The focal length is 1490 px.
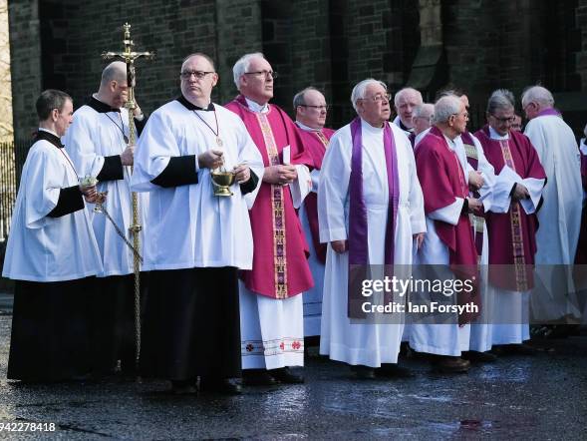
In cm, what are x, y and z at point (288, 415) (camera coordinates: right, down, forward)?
(-3, 111, 848)

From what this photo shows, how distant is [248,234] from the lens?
963 cm

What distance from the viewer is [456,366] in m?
10.6

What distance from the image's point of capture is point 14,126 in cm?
3276

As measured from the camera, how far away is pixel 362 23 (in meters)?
24.9

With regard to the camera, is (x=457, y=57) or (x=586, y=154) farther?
(x=457, y=57)

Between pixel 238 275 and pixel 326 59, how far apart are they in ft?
52.3

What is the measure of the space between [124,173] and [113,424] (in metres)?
3.03

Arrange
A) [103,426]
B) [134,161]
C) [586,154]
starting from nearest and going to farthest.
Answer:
[103,426] → [134,161] → [586,154]

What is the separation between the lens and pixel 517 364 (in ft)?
36.2

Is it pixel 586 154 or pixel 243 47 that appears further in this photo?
pixel 243 47

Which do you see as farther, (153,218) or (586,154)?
(586,154)

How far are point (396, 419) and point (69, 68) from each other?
80.6 feet

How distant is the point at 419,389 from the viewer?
961cm

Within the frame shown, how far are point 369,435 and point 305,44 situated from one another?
18.6 metres

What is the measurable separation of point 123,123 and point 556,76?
13.6 m

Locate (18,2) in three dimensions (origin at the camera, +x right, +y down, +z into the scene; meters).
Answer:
(-5.89, -4.66, 31.88)

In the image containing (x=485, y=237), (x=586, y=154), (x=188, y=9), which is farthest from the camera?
(x=188, y=9)

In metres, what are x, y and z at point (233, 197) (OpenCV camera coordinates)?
(-0.38, -0.15, 9.54)

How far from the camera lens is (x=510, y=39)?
78.8 ft

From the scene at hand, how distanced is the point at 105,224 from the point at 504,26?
1442 cm

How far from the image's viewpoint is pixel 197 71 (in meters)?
9.59

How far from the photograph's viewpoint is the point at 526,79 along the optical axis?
23824 millimetres
